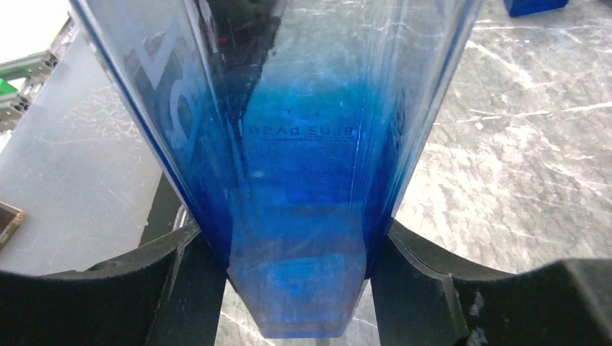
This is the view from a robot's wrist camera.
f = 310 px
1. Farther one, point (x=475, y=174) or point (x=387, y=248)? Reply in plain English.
Of the two, point (x=475, y=174) and point (x=387, y=248), the farther is point (x=475, y=174).
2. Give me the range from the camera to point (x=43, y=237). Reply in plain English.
The camera sees point (x=43, y=237) at a depth of 0.414 m.
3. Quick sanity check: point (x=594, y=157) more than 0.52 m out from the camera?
nope
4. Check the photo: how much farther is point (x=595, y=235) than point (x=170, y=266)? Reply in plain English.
In this image, point (x=595, y=235) is behind point (x=170, y=266) by roughly 0.161 m.
